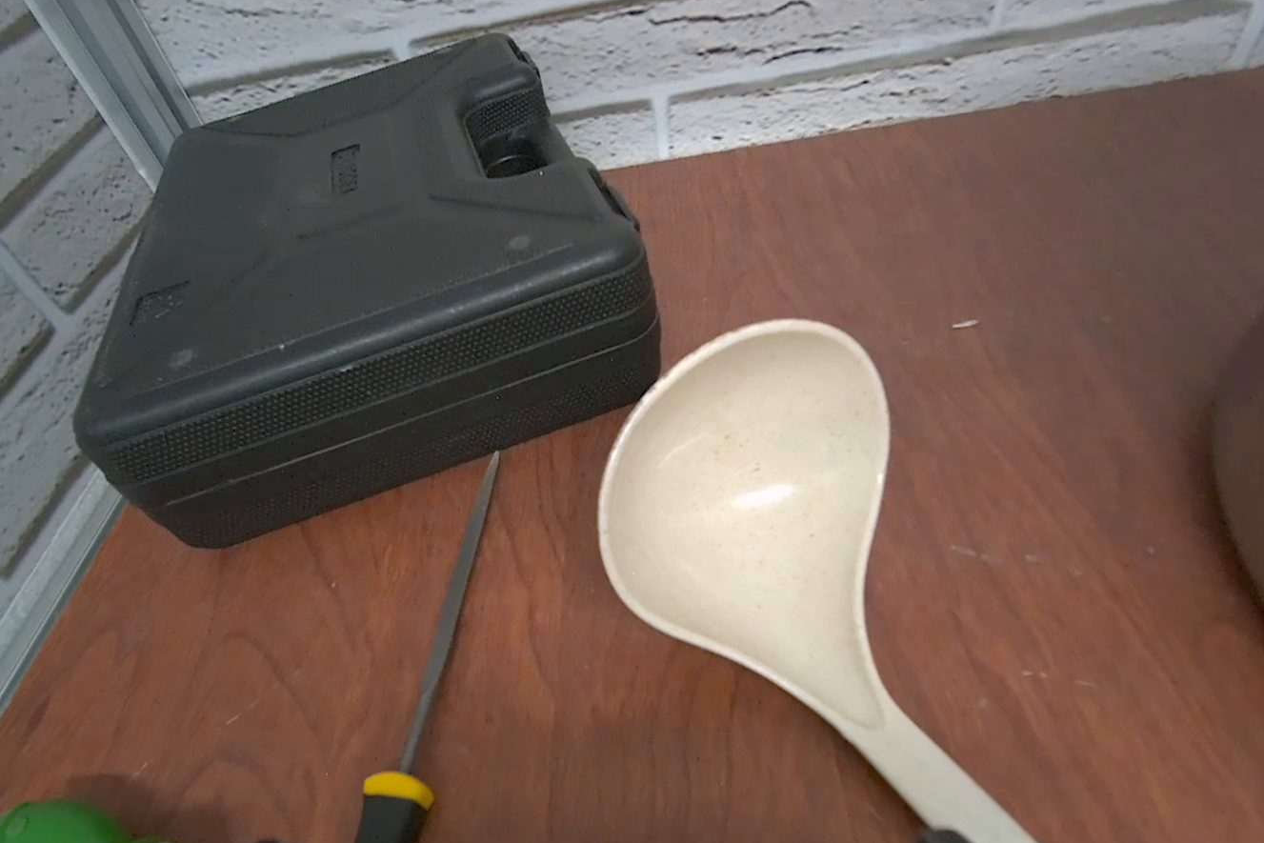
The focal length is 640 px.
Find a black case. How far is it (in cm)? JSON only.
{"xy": [387, 302], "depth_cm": 20.3}
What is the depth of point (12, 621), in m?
0.294
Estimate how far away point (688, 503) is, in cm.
17.1
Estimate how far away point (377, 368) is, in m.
0.200
